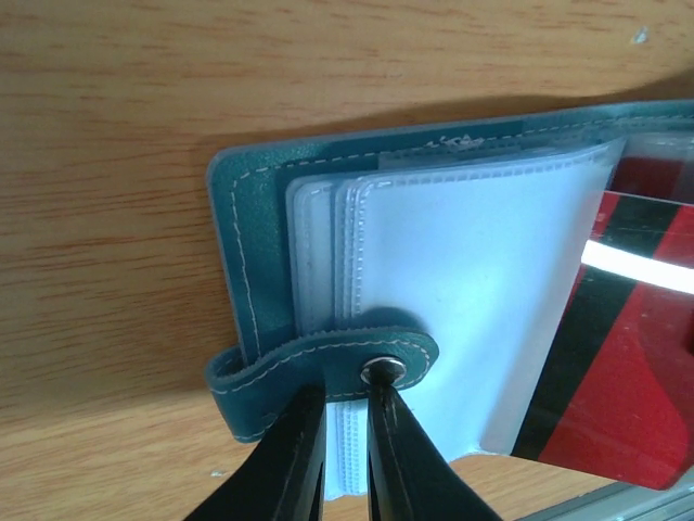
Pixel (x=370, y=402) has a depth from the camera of 0.09 metres.
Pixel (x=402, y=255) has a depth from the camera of 0.08 metres.
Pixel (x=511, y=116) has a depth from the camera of 0.08 metres.
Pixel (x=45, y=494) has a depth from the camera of 0.09 metres.
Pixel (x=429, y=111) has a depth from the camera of 0.08 metres.
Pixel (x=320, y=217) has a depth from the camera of 0.07 metres.
